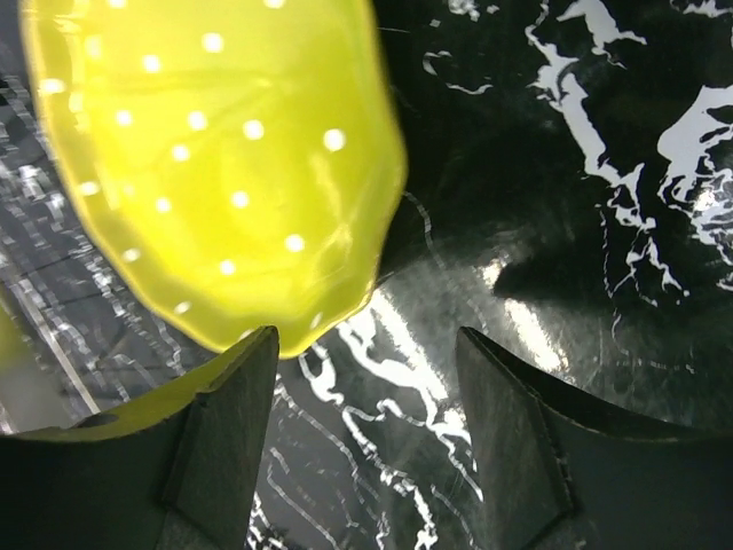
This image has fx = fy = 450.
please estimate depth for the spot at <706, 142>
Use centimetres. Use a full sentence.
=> The spot at <706, 142> is at a depth of 11.5 cm.
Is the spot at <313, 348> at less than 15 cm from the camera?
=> no
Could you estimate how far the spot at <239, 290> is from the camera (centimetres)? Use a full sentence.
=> Measured from the camera, the spot at <239, 290> is 21.8 cm away.
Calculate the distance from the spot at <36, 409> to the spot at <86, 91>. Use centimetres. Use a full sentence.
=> The vector from the spot at <36, 409> to the spot at <86, 91> has a length of 19.7 cm.
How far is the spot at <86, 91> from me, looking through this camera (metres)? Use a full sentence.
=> The distance between the lens and the spot at <86, 91> is 0.215 m.
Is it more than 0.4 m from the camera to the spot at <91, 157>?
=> no
